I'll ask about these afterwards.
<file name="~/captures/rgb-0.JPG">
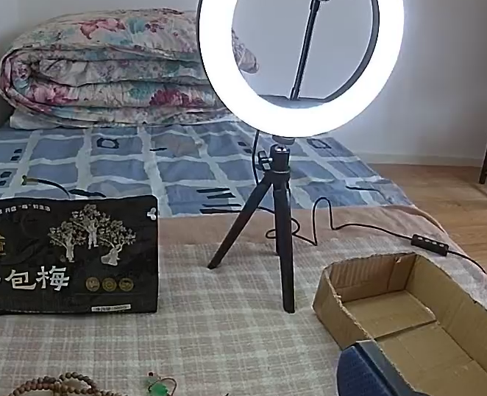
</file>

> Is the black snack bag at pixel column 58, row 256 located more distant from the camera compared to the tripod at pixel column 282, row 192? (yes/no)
No.
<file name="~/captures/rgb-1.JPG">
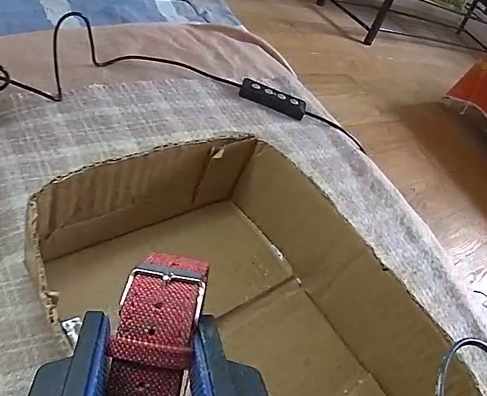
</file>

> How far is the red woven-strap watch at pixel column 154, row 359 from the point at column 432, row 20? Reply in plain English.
The distance from the red woven-strap watch at pixel column 154, row 359 to the point at column 432, row 20 is 292.9 cm.
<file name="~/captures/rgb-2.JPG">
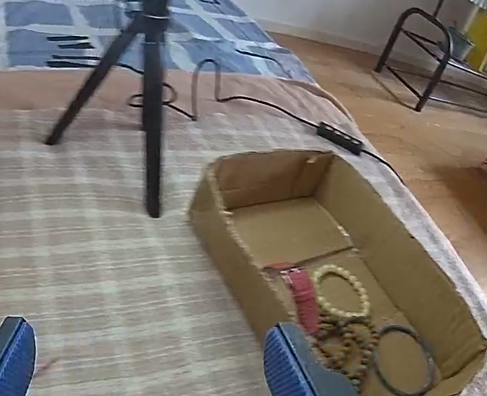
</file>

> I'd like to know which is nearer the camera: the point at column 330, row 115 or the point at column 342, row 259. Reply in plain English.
In this photo, of the point at column 330, row 115 and the point at column 342, row 259, the one closer to the camera is the point at column 342, row 259.
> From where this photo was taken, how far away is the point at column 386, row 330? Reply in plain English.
Looking through the camera, the point at column 386, row 330 is about 38.4 cm away.
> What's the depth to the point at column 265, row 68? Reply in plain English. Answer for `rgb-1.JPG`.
The point at column 265, row 68 has a depth from the camera of 52.1 cm.
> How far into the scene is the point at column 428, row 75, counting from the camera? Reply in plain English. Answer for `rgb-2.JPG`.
The depth of the point at column 428, row 75 is 232.7 cm.
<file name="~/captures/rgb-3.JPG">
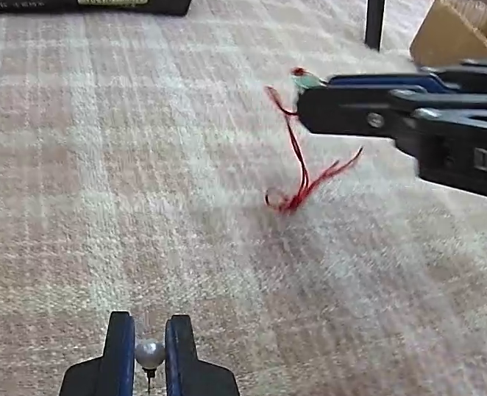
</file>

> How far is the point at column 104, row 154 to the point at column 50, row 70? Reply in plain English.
Straight-line distance, the point at column 104, row 154 to the point at column 50, row 70: 6.7 cm.
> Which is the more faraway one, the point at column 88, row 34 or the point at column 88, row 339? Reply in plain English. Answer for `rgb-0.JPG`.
In terms of distance to the camera, between the point at column 88, row 34 and the point at column 88, row 339 the larger belongs to the point at column 88, row 34.
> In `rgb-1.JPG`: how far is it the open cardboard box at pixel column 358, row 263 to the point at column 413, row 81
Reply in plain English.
Between the open cardboard box at pixel column 358, row 263 and the point at column 413, row 81, the distance is 155.7 cm.
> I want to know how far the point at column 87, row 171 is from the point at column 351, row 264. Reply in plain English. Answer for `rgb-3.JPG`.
The direct distance between the point at column 87, row 171 and the point at column 351, row 264 works out to 11.7 cm.
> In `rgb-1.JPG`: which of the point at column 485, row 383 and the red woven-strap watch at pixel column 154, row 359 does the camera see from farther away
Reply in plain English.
When the point at column 485, row 383 and the red woven-strap watch at pixel column 154, row 359 are compared by camera distance, the farther is the point at column 485, row 383.
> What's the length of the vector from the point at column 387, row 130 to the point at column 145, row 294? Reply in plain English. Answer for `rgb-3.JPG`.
Measured point to point, the point at column 387, row 130 and the point at column 145, row 294 are 10.1 cm apart.
